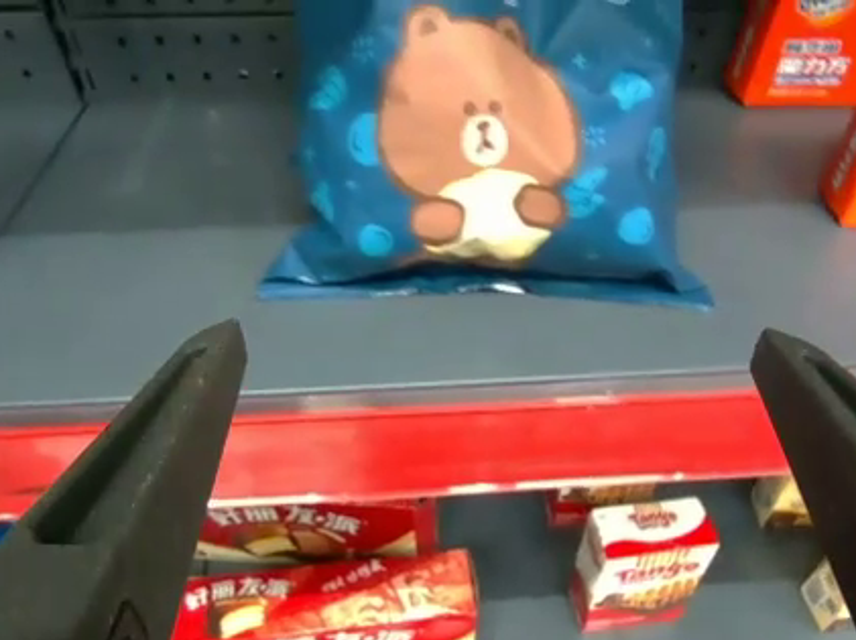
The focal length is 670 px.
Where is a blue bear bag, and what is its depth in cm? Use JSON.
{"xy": [488, 129], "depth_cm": 25.5}
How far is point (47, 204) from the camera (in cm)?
36.1
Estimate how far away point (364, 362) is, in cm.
27.6
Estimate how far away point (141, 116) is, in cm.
43.2
